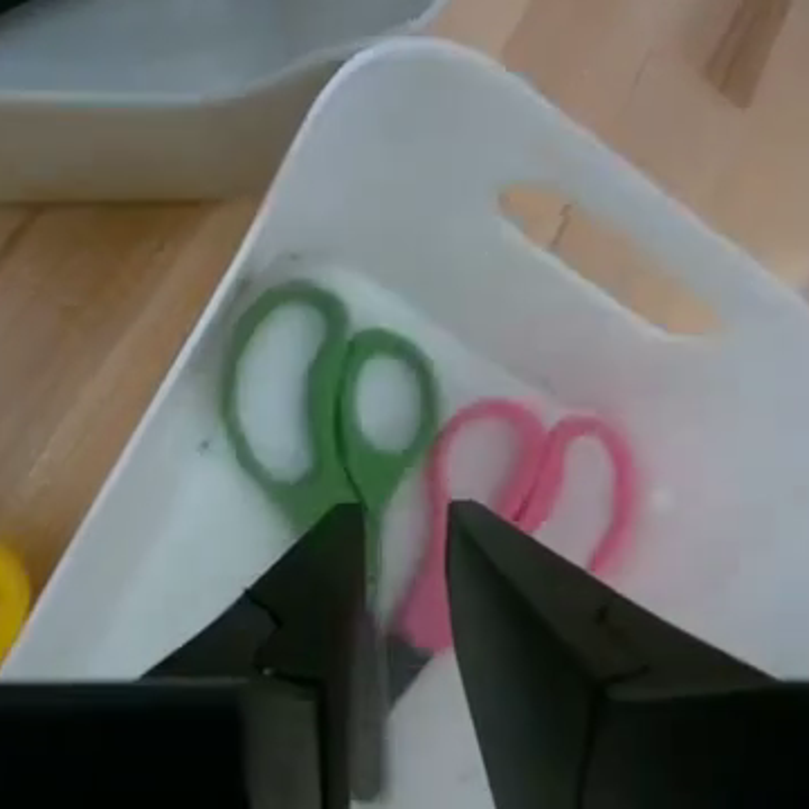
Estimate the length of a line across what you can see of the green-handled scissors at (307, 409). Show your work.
True size ≈ 5.4 cm
Edge pixels: (228, 360), (407, 471)
Apparent size = sqrt((407 - 228)^2 + (471 - 360)^2) = 211 px
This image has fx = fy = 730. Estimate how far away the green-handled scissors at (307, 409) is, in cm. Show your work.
Depth = focal length * true size / apparent size = 730 * 5.4 / 211 = 18.7 cm
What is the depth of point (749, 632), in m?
0.156
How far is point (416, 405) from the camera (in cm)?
19.4
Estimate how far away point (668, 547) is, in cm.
19.0
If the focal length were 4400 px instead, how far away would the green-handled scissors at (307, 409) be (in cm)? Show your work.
Depth = focal length * true size / apparent size = 4400 * 5.4 / 211 = 112.6 cm
